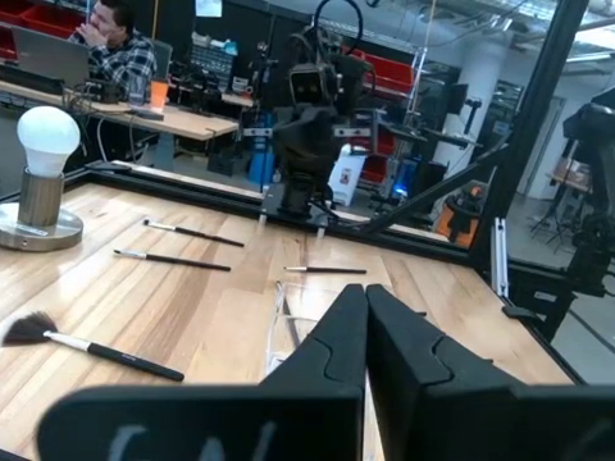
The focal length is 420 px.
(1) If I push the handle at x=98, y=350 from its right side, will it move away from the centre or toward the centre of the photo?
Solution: Away from the centre
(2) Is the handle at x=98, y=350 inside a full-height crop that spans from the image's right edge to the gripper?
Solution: No
